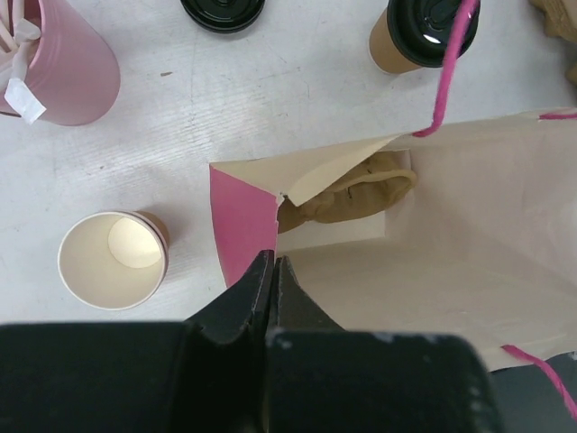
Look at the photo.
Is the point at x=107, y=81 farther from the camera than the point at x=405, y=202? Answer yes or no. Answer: No
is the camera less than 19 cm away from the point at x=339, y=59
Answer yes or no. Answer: No
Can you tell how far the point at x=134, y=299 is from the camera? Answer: About 31.7 cm
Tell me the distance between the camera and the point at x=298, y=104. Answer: About 40.8 cm
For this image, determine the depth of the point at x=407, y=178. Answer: About 38.4 cm
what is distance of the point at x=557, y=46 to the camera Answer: About 44.7 cm
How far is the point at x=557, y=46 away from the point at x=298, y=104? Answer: About 34.5 cm
